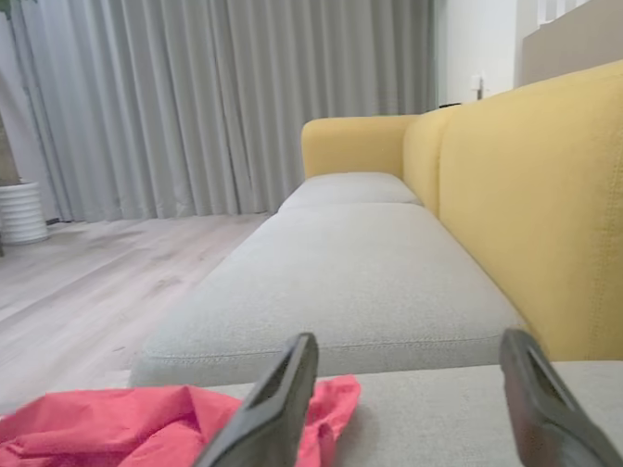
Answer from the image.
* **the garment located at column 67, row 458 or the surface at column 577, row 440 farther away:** The garment located at column 67, row 458.
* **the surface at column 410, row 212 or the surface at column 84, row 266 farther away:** The surface at column 84, row 266.
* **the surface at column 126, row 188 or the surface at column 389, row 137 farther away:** The surface at column 126, row 188.
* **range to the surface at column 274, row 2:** 3.54 metres.
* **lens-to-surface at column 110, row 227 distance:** 3.58 metres.
